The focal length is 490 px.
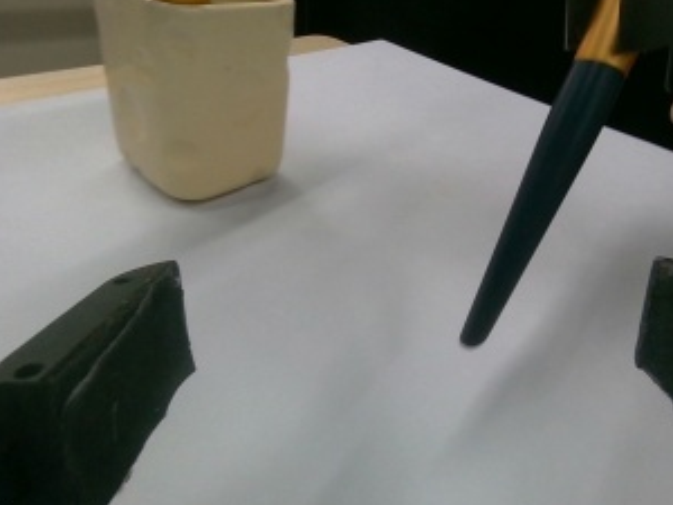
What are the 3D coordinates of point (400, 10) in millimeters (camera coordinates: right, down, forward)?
(133, -500, 990)

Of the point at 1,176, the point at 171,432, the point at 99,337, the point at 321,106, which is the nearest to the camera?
the point at 99,337

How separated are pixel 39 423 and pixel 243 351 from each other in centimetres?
15.3

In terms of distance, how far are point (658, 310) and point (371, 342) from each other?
0.493ft

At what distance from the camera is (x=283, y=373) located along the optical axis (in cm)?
20.4

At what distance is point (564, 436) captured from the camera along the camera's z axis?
0.196m

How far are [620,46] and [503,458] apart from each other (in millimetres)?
149

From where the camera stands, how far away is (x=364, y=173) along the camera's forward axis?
1.133 feet

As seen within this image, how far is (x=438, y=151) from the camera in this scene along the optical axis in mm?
390

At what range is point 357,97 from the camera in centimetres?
45.4

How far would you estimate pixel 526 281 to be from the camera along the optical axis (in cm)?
27.4

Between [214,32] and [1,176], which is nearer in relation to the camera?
[214,32]

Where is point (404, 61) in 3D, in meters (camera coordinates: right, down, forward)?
(0.081, -0.225, 0.567)

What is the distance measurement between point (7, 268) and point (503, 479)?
232mm

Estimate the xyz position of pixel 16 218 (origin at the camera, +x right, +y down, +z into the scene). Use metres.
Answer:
(-0.164, -0.017, 0.259)

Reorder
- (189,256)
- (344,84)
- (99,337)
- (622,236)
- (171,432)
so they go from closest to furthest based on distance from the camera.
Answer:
(99,337)
(171,432)
(189,256)
(622,236)
(344,84)

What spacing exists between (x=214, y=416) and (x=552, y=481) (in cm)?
13.0

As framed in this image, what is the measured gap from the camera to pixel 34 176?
0.289 m

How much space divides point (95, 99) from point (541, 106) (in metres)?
0.427

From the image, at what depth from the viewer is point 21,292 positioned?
0.220 meters

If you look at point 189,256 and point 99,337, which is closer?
point 99,337

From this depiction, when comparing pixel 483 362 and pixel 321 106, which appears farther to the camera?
pixel 321 106

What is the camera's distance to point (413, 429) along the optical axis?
19.1 cm
